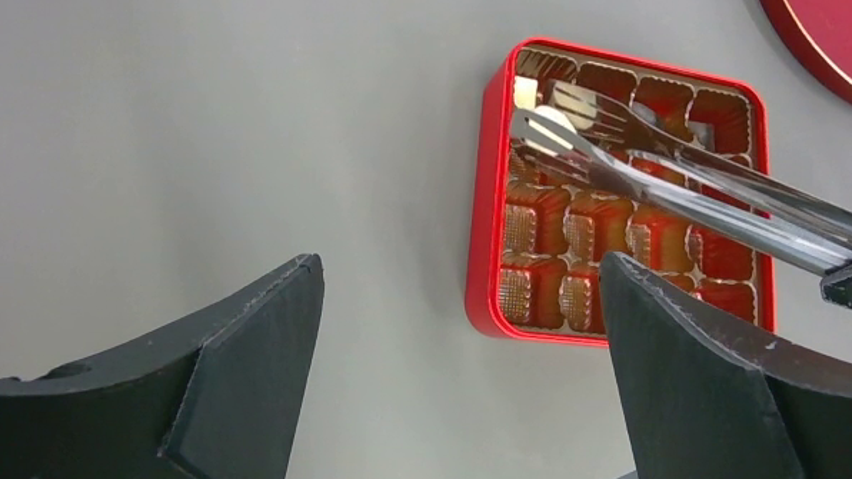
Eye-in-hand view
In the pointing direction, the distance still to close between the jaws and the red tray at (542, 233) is 14.0 centimeters.
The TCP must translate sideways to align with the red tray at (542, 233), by 5.5 centimeters right.
